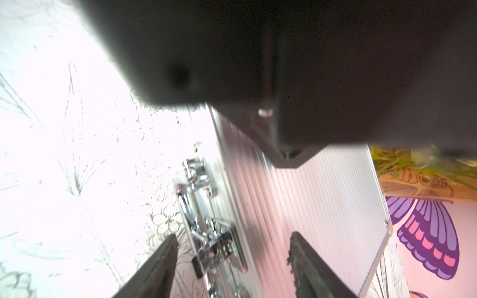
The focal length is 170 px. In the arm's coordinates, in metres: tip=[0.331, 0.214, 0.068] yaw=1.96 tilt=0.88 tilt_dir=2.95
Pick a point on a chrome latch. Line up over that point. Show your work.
Chrome latch: pixel (217, 247)
Going straight down, the gripper lands at: (228, 238)
Gap right in the image ≈ -0.003 m
Gap up in the image ≈ -0.006 m
Image right, in the arm's axes = (cos(yaw), sin(yaw)) = (cos(1.96), sin(1.96)) = (-0.379, 0.925)
Image up, in the arm's axes = (-sin(yaw), cos(yaw)) = (-0.925, -0.379)
Move = gap right × image right + gap up × image up = -0.003 × (-0.379, 0.925) + (-0.006) × (-0.925, -0.379) = (0.007, -0.001) m
Target = tip + move = (0.331, 0.214) + (0.007, -0.001) = (0.338, 0.213) m
Length of the move = √(0.007² + (-0.001)²) = 0.007 m
Lined up before the move (within 0.02 m)? 0.007 < 0.02, so yes
